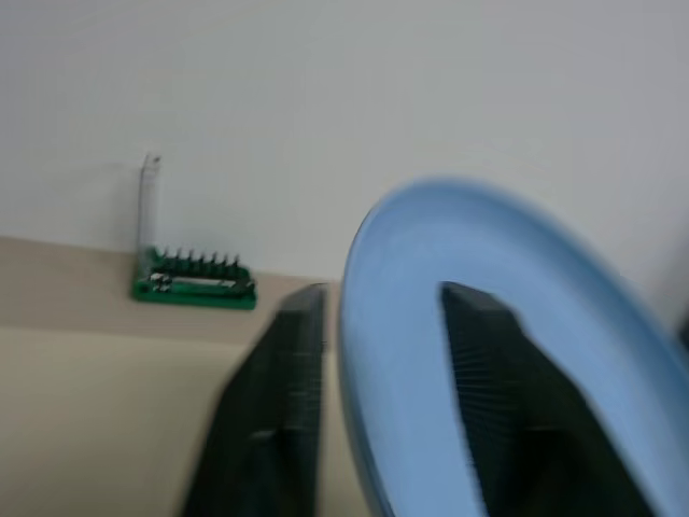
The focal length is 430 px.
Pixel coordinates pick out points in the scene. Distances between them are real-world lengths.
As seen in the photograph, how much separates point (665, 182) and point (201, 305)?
892mm

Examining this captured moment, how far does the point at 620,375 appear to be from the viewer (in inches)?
8.44

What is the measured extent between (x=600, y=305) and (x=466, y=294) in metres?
0.170

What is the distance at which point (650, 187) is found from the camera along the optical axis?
82.5cm

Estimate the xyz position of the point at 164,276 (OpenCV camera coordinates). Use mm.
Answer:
(-234, 20, 552)

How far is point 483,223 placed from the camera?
0.212 m

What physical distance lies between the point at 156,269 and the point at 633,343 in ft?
1.718

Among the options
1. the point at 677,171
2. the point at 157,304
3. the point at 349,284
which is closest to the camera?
the point at 349,284

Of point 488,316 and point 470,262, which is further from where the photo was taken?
point 470,262

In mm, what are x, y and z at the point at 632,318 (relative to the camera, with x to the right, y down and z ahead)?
(153, 30, 222)

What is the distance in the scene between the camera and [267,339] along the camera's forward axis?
0.076 m

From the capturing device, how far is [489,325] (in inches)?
3.08

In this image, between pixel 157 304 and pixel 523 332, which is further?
pixel 157 304

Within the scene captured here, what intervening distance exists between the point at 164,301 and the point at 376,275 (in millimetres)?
447

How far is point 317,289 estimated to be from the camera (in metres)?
0.095

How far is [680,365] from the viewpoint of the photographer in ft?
0.681

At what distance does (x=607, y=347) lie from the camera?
0.721ft

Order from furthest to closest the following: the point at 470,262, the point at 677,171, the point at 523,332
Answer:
the point at 677,171 → the point at 470,262 → the point at 523,332

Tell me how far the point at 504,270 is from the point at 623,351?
3.08 inches

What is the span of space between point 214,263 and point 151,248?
9.0 cm

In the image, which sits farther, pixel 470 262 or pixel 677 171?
pixel 677 171

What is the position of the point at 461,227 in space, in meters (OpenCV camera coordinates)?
(0.055, -0.016, 0.201)

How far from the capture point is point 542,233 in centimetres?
22.5
